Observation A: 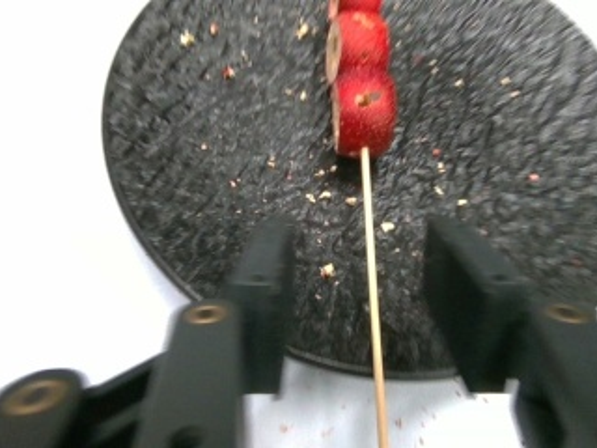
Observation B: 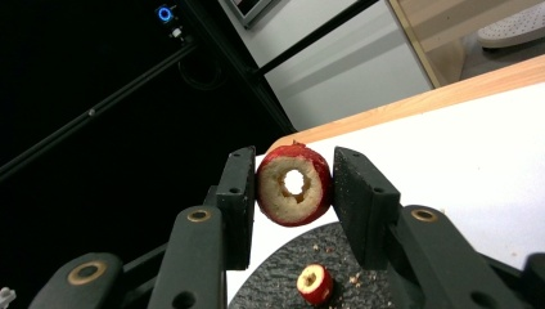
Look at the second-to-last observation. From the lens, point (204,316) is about 7.0cm away.
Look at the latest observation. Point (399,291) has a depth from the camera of 6.6cm.
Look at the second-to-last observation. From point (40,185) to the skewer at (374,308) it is 13.1cm.
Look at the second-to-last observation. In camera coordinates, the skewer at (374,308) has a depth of 11.9cm.
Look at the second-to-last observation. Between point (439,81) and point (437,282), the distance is 12.0cm.
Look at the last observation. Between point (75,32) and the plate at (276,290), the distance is 140.1cm.
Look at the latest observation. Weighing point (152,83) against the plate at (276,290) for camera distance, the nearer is the plate at (276,290).
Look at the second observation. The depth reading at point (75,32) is 117.7cm.
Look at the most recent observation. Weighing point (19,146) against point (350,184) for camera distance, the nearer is point (350,184).
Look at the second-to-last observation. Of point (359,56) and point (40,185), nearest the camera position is point (359,56).
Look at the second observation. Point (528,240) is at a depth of 17.3cm.
